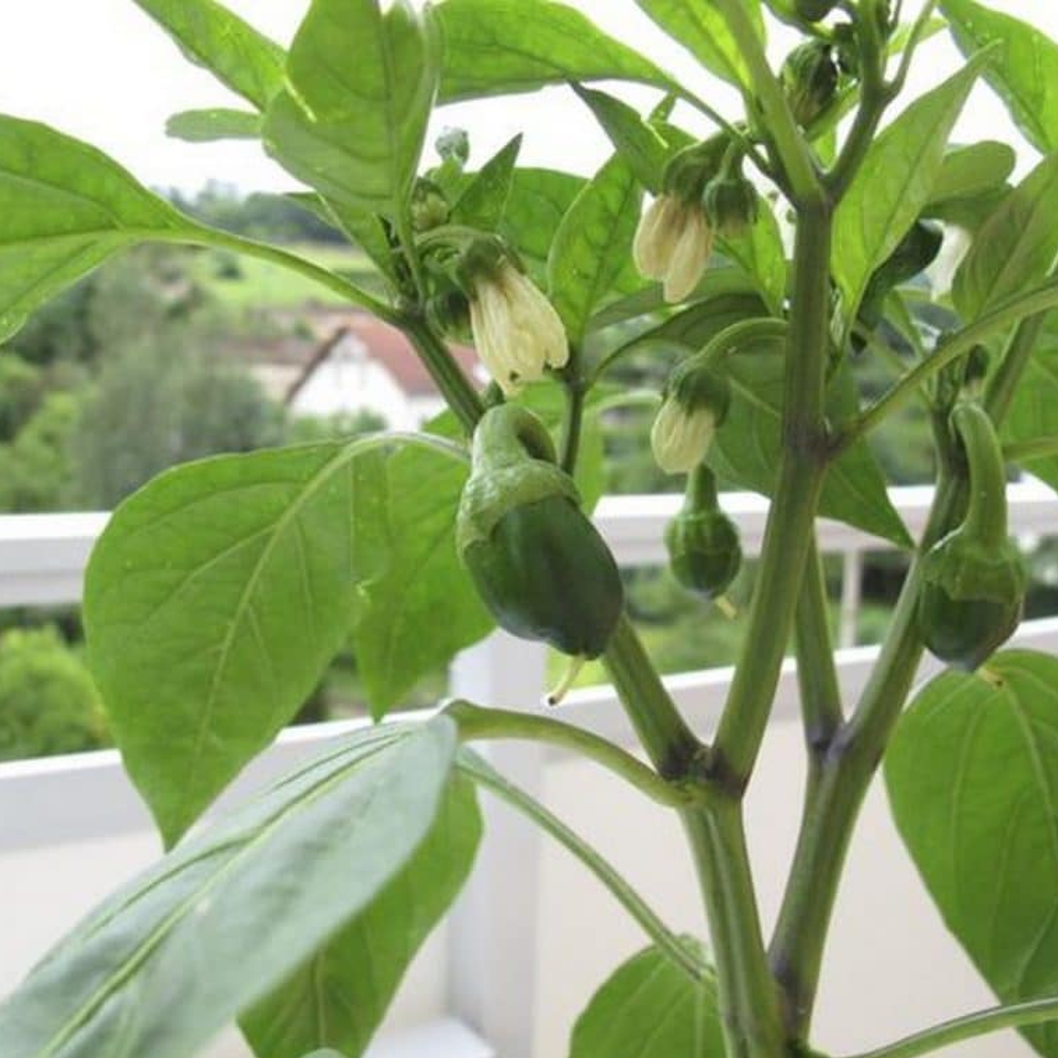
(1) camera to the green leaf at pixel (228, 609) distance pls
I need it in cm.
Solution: 42.5
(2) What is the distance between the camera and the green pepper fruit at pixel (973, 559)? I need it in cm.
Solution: 37.7
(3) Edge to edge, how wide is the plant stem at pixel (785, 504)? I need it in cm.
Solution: 0.8
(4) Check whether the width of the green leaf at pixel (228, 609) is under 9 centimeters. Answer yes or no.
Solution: Yes.
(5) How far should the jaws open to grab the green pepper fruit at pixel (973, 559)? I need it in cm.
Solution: 1.7
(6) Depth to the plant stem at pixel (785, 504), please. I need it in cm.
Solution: 37.9
